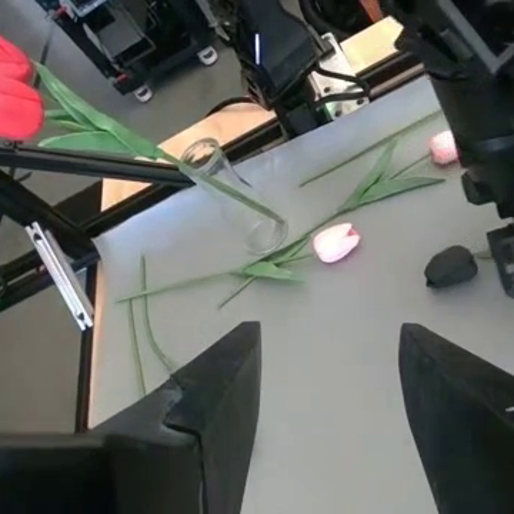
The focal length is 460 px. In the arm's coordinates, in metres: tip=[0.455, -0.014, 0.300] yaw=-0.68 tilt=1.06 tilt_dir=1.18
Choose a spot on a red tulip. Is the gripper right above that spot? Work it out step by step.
Red tulip: pixel (4, 106)
Where the gripper would land: (501, 507)
Error right in the picture ≈ -0.221 m
Error up in the picture ≈ 0.215 m
Picture right, in the arm's axes = (cos(yaw), sin(yaw)) = (cos(-0.68), sin(-0.68)) = (0.778, -0.629)
Picture up, in the arm's axes = (-sin(yaw), cos(yaw)) = (0.629, 0.778)
Move = error right * picture right + error up * picture up = -0.221 * (0.778, -0.629) + 0.215 * (0.629, 0.778) = (-0.037, 0.306) m
Goal = tip + move = (0.455, -0.014) + (-0.037, 0.306) = (0.418, 0.292) m
Distance to move = sqrt((-0.037)^2 + 0.306^2) = 0.308 m
Lined up (within 0.02 m)? 0.308 >= 0.02, so no
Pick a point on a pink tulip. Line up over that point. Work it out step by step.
Pink tulip: pixel (337, 240)
Where the gripper would land: (501, 507)
Error right in the picture ≈ -0.093 m
Error up in the picture ≈ 0.246 m
Picture right, in the arm's axes = (cos(yaw), sin(yaw)) = (cos(-0.68), sin(-0.68)) = (0.778, -0.629)
Picture up, in the arm's axes = (-sin(yaw), cos(yaw)) = (0.629, 0.778)
Move = error right * picture right + error up * picture up = -0.093 * (0.778, -0.629) + 0.246 * (0.629, 0.778) = (0.082, 0.250) m
Goal = tip + move = (0.455, -0.014) + (0.082, 0.250) = (0.537, 0.236) m
Distance to move = sqrt(0.082^2 + 0.250^2) = 0.263 m
Lined up already (within 0.02 m)? 0.263 >= 0.02, so no
